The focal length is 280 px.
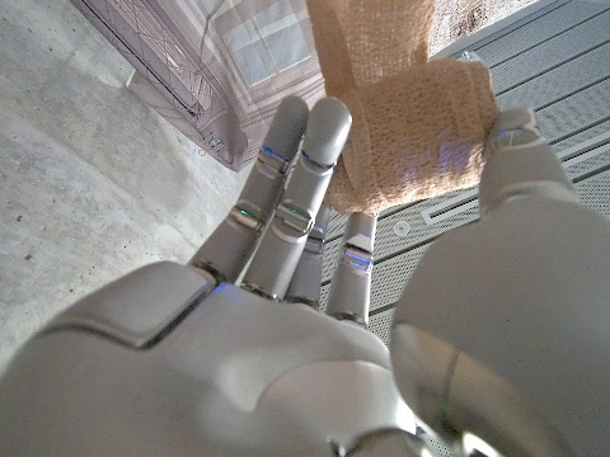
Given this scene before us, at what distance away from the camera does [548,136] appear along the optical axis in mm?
1251

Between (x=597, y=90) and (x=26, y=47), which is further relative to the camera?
(x=597, y=90)

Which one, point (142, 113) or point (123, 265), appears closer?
point (123, 265)

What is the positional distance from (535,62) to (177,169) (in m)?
1.866

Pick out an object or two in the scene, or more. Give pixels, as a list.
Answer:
- wrap (397, 114)

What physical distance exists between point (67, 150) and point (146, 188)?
0.576 ft

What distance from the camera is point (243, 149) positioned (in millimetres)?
857

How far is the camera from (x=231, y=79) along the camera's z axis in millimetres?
715

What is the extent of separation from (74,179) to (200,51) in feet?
1.223

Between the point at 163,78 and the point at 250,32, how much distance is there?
0.767 ft

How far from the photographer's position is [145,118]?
2.702ft

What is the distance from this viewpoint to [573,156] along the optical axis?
45.71 inches

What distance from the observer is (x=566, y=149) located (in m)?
1.189

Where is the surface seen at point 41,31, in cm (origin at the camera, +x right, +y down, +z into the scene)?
(-52.6, -36.5, 60.7)

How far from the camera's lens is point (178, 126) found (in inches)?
32.79

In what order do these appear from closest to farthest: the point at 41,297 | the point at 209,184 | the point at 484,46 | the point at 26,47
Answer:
the point at 41,297, the point at 26,47, the point at 209,184, the point at 484,46

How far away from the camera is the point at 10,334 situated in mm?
376

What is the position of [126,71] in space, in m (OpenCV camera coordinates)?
(-0.490, -0.399, 0.820)
